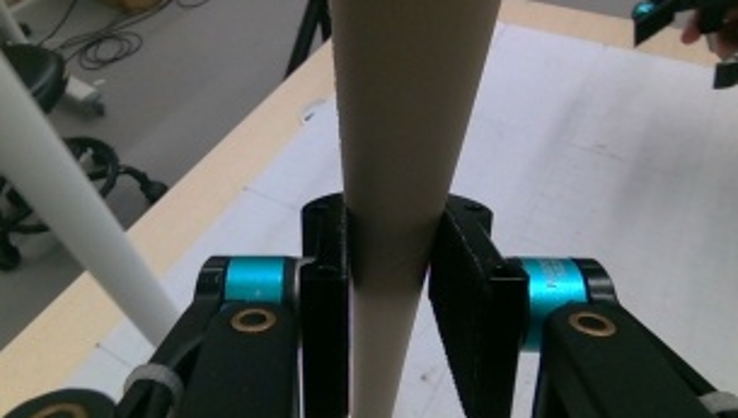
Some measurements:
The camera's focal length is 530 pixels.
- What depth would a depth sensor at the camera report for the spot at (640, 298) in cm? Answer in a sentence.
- The spot at (640, 298) sits about 43.0 centimeters away.
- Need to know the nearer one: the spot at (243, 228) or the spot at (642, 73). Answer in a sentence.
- The spot at (243, 228) is in front.
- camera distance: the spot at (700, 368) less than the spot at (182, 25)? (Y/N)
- Y
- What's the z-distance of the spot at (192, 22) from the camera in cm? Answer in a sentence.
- That's 201.9 centimeters.
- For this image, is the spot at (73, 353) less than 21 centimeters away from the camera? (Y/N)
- N
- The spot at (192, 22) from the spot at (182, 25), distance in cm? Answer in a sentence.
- I'd say 3.9 centimeters.
